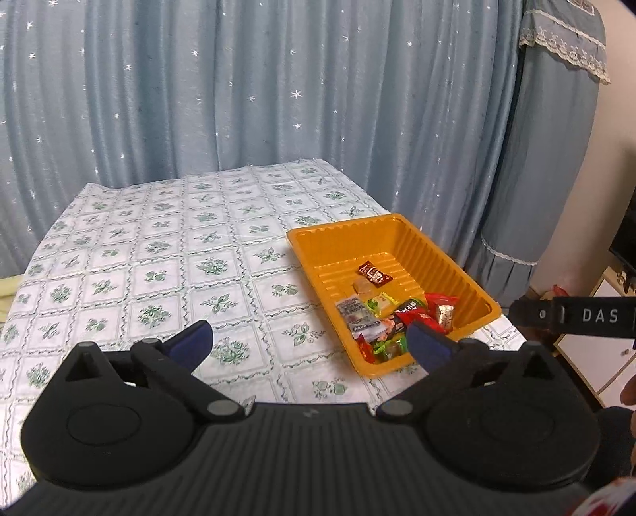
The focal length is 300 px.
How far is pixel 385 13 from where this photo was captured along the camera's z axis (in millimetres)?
754

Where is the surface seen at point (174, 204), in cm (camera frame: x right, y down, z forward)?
(-33.0, -11.5, 66.7)

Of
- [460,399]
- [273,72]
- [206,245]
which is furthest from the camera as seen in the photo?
[273,72]

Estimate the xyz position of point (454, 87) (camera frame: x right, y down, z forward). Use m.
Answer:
(0.632, -0.713, 1.041)

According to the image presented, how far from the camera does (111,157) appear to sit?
732 mm

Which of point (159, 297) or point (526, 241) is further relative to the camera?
point (526, 241)

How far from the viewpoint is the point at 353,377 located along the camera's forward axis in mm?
331

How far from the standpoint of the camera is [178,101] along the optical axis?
691 mm

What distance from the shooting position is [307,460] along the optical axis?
0.148ft

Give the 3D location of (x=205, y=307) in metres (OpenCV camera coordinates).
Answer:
(-0.154, 0.083, 0.417)

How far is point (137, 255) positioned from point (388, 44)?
100.8 cm

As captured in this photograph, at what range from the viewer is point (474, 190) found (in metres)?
1.310

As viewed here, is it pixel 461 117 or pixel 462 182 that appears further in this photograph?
pixel 462 182

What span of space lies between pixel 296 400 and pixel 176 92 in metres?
0.792

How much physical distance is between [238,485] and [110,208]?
2.645 ft

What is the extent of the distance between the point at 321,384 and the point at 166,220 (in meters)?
0.488

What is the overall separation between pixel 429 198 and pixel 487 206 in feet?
1.069

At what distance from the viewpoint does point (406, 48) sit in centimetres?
79.9

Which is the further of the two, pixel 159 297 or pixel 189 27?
pixel 189 27

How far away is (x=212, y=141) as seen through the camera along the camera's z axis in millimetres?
808

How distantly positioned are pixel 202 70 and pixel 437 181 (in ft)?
3.685

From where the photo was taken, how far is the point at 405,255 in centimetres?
49.9

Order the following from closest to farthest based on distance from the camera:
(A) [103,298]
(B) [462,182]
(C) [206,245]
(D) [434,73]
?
(A) [103,298], (C) [206,245], (D) [434,73], (B) [462,182]
